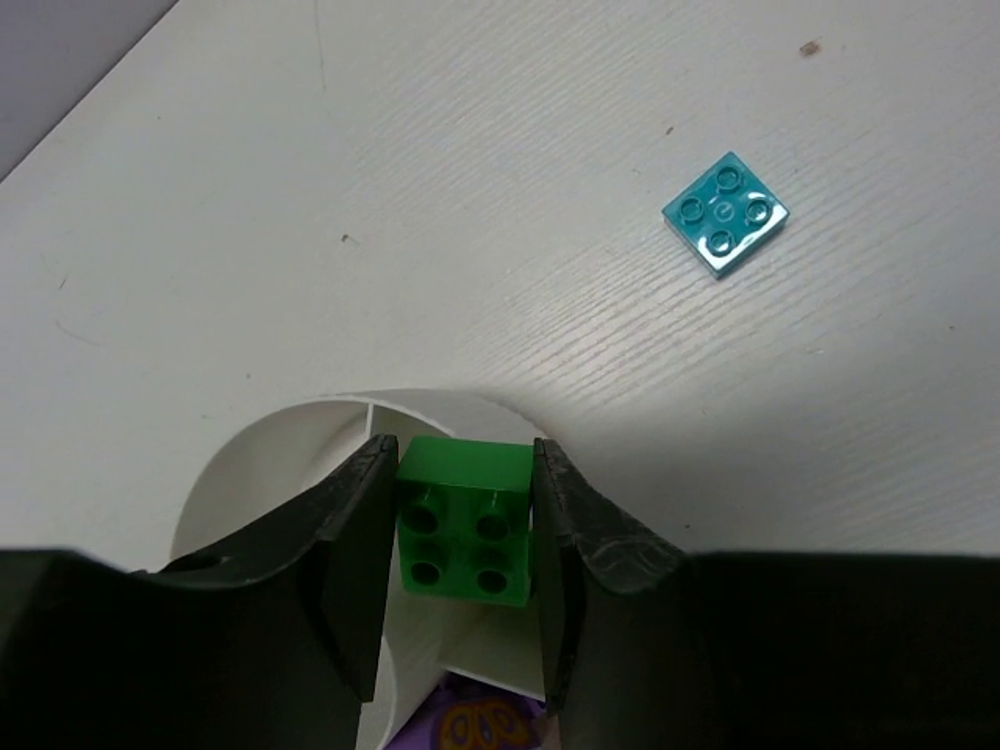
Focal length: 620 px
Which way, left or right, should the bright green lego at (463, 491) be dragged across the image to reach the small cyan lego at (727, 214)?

right

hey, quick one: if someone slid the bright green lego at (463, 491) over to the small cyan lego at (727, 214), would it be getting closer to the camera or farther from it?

farther

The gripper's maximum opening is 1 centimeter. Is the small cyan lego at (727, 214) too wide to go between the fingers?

Yes.

